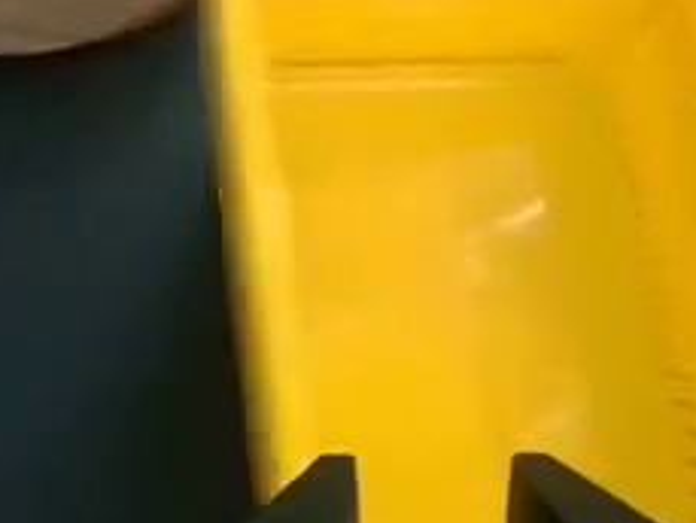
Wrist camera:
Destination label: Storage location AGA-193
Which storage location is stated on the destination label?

The stated storage location is AGA-193.

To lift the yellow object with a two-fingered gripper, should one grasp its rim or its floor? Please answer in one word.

Rim

Estimate depth: the surface at <290, 7>.

The surface at <290, 7> sits about 24.2 centimeters away.

What's the range from the camera to the yellow basket near <521, 256>?

I'd say 26.0 centimeters.

From where this photo was taken, how far away is the surface at <551, 7>?

Roughly 25.5 centimeters.

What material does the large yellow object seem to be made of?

Glossy plastic

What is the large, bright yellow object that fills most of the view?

It appears to be an open bin or tray.

How far does the surface at <19, 457> lie from the point of view of this shot?

About 22.3 centimeters.

